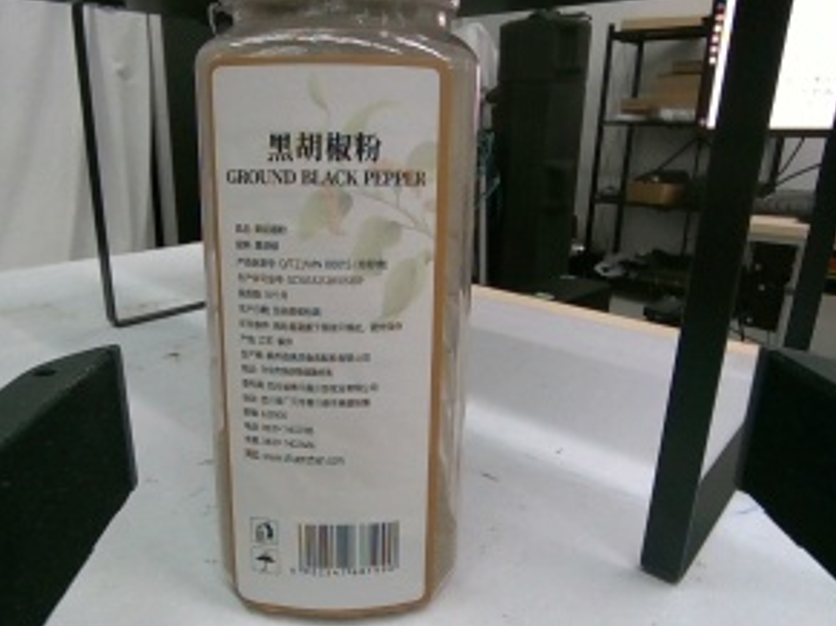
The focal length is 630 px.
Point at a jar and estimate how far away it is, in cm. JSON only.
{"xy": [337, 73], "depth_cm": 14.0}
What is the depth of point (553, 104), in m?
2.286
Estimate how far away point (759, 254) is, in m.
2.050
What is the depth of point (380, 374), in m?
0.157
